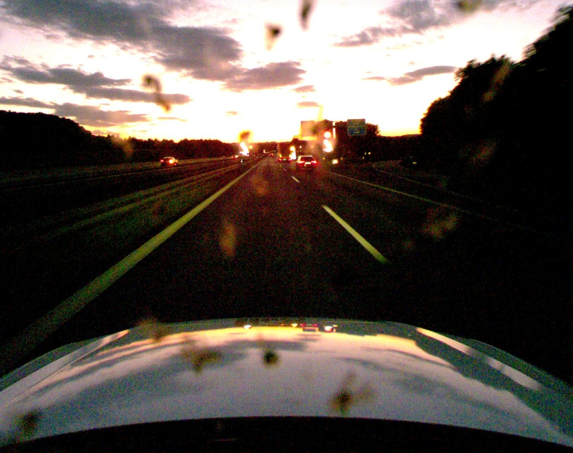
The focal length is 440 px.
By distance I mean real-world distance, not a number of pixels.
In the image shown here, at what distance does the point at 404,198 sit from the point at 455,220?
483 centimetres

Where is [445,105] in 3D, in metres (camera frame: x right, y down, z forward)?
(24.80, -18.47, 67.36)

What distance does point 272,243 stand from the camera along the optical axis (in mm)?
7660

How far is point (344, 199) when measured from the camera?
48.2ft

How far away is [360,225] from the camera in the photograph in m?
9.42

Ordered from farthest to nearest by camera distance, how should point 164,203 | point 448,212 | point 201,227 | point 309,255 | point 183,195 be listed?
point 183,195, point 164,203, point 448,212, point 201,227, point 309,255

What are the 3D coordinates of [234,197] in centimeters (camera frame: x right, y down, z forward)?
(-188, -101, 1580)

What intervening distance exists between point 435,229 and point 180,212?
6.38m

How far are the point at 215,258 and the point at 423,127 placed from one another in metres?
68.7

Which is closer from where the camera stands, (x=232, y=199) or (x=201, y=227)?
(x=201, y=227)

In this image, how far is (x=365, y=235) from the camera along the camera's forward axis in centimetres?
821

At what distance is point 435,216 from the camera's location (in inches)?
424

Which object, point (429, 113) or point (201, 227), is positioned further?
point (429, 113)

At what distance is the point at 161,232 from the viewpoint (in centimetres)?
872

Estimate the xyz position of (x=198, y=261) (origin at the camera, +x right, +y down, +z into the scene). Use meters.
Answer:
(-1.25, 0.49, 6.36)

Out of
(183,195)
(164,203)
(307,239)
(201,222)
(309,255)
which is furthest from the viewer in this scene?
(183,195)

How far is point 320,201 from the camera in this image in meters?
14.1

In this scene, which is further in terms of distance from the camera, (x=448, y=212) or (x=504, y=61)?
(x=504, y=61)

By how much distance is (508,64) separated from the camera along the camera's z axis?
1926 inches

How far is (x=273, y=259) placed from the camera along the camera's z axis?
6.52 m

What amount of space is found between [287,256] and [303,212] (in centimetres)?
465

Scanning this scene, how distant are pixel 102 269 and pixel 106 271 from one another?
133 mm

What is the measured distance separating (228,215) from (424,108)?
2582 inches
